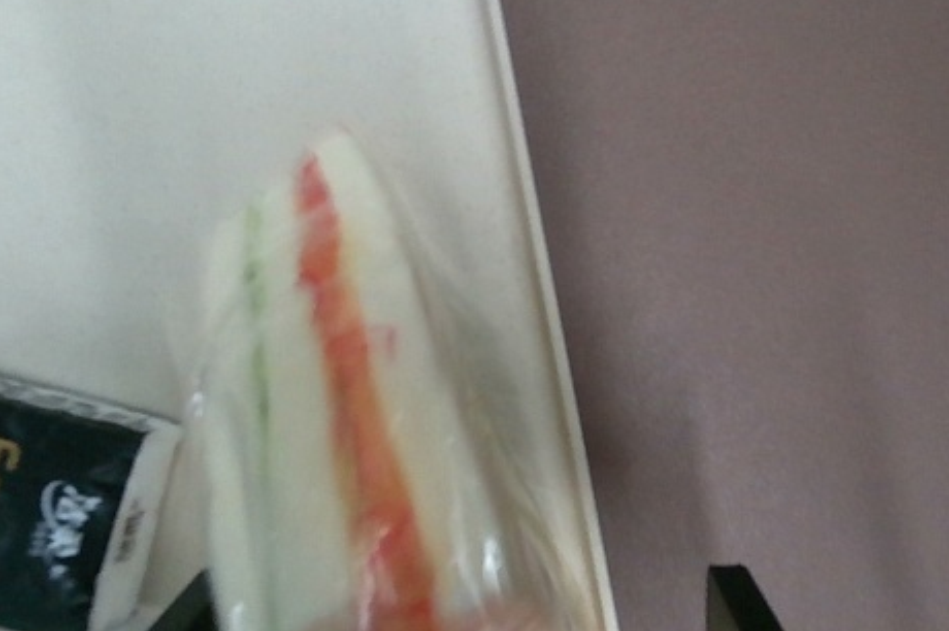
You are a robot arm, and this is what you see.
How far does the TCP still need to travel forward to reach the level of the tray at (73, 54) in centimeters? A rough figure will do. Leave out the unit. 8
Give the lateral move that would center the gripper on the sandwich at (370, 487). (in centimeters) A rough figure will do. 2 to the left
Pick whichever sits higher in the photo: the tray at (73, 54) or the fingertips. the tray at (73, 54)
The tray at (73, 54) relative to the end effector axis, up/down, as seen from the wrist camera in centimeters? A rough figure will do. 11 up
